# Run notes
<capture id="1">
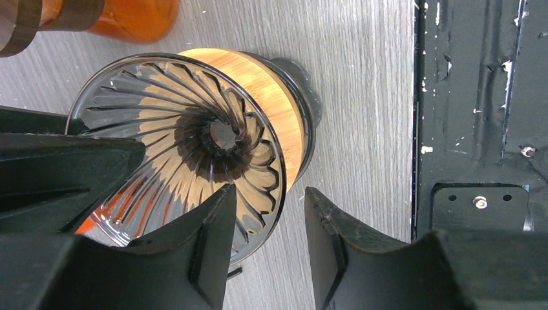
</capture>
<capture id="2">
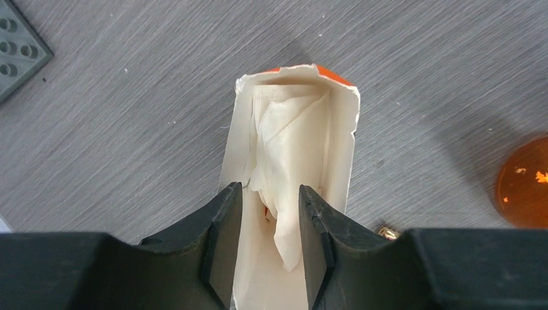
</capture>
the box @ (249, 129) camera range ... 15.9 cm.
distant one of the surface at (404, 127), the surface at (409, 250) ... The surface at (404, 127).
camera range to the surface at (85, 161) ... 31.9 cm.
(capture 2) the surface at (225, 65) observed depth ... 26.5 cm.
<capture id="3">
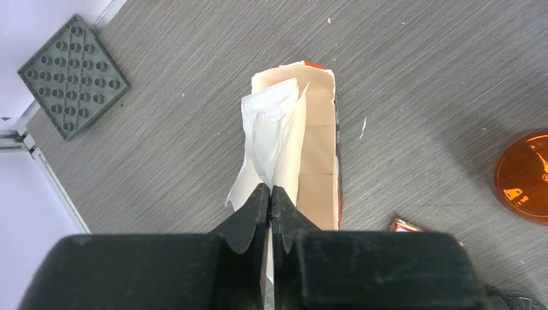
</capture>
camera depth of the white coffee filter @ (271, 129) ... 15.4 cm.
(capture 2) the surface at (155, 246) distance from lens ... 6.8 cm.
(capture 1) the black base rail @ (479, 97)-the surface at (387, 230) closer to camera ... The black base rail @ (479, 97).
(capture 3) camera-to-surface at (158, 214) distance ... 40.0 cm.
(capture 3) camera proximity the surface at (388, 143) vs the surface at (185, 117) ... The surface at (388, 143).
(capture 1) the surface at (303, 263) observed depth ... 33.1 cm.
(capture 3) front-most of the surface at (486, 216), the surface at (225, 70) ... The surface at (486, 216).
